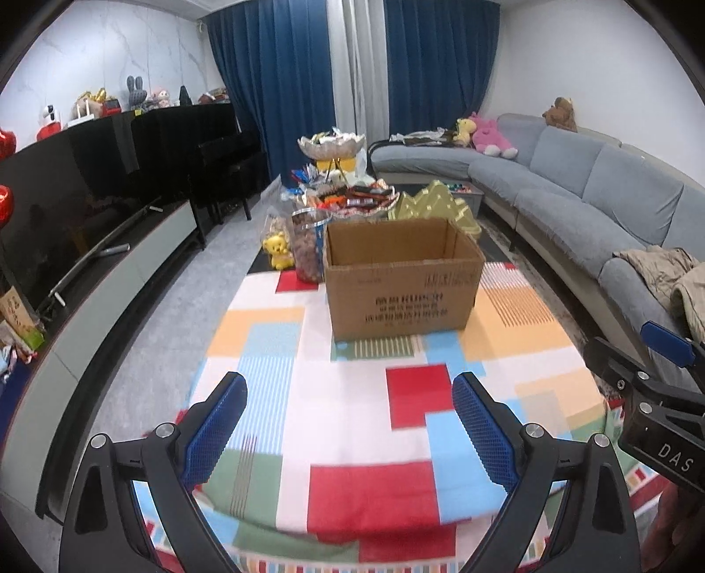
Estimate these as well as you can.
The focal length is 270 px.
[request] If I'm looking through this camera, how far away is the point at [401, 77]? No need to be exact.
[reply] 2.0 metres.
[request] Can you see whether the point at [192, 99] or the point at [411, 315] is farther from the camera?
[reply] The point at [192, 99].
[request] What depth would a depth sensor at the camera report for the point at [414, 308]? No need to be exact.
[reply] 0.4 metres.
[request] Is the point at [272, 134] further back in the scene than the point at [507, 226]?
[reply] Yes.
[request] Tell me the distance from the viewpoint to the point at [424, 315]. No need to be exact.
[reply] 0.4 metres.
[request] Judging from the image, how far is the point at [272, 134] from the point at [424, 315]? No need to be exact.
[reply] 2.7 metres.
